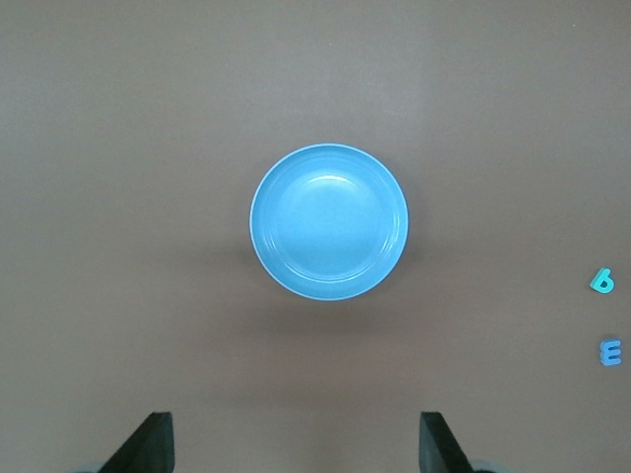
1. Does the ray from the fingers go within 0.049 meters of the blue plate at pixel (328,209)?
No
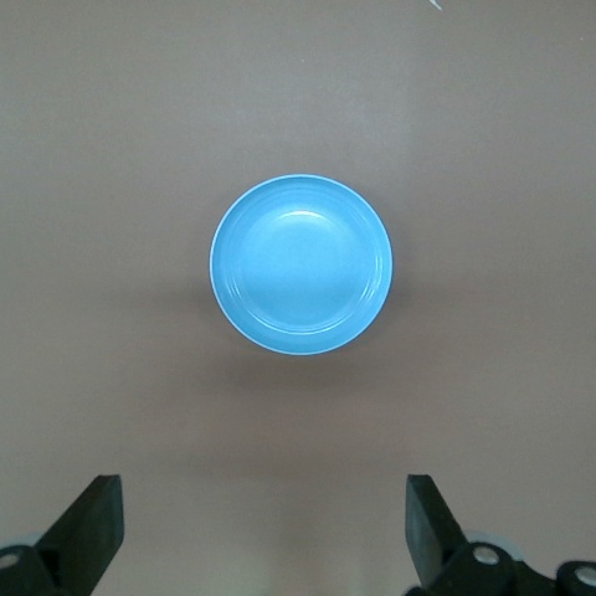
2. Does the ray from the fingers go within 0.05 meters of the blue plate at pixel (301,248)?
No
